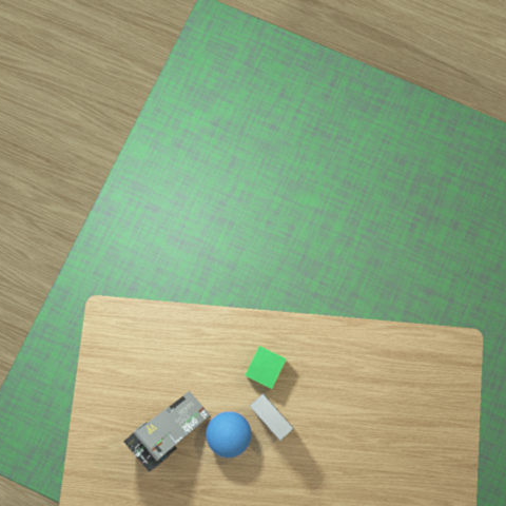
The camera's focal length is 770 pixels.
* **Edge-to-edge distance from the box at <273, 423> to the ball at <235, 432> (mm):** 18
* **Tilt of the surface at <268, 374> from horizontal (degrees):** 0
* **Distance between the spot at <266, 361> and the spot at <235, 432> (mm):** 114
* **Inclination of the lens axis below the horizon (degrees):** 80
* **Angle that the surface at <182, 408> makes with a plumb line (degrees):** 36
